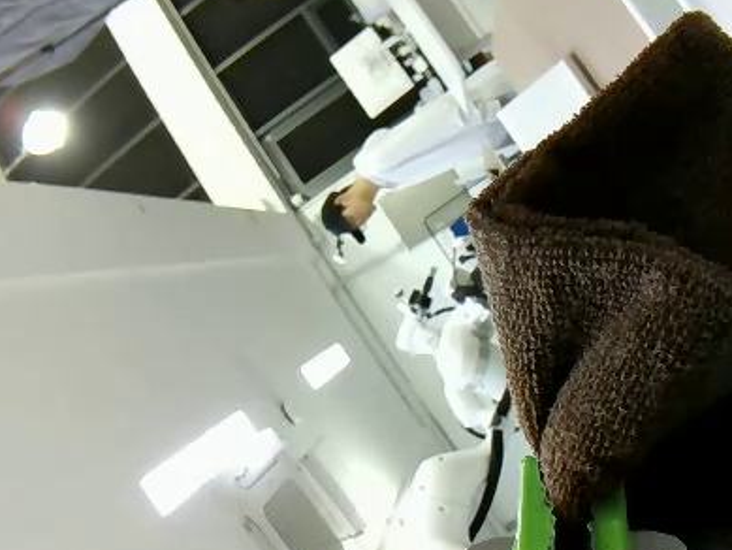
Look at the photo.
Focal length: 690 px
Along the viewing direction, how far away is the spot at x=140, y=315? Roughly 125.9 inches
Find the depth of the dark brown cloth at x=729, y=298. Roughly 3.9 inches
the depth at the spot at x=574, y=242? Roughly 4.4 inches
In this image, is the spot at x=644, y=274 over 9.1 inches away from the camera? Return a boolean. False
Is the spot at x=373, y=545 at a shallower depth than the spot at x=604, y=251? Return a boolean. False
How far apart are the spot at x=604, y=251 and the dark brown cloth at x=729, y=298 in real space, point to point? Roughly 0.9 inches
